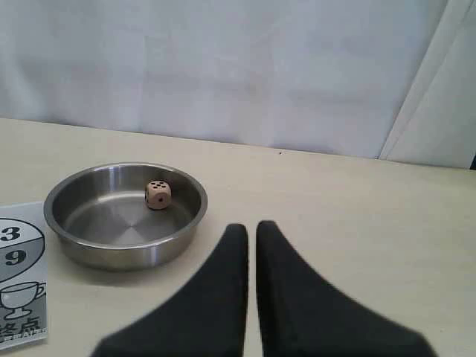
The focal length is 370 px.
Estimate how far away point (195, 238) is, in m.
0.449
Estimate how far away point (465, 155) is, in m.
0.725
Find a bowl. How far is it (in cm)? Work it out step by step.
Position in the image: (120, 254)
Opposite edges: (44, 216), (204, 216)
Apparent size = 204 − 44 = 160 px
Actual size ≈ 16.6 cm
Depth = focal length × actual size ÷ apparent size = 370 × 16.6 ÷ 160 = 38.4 cm
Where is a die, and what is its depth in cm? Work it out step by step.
Position in the image: (158, 195)
Opposite edges: (158, 181), (158, 209)
Apparent size = 209 − 181 = 28 px
Actual size ≈ 3.7 cm
Depth = focal length × actual size ÷ apparent size = 370 × 3.7 ÷ 28 = 48.9 cm
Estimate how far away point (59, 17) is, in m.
0.588
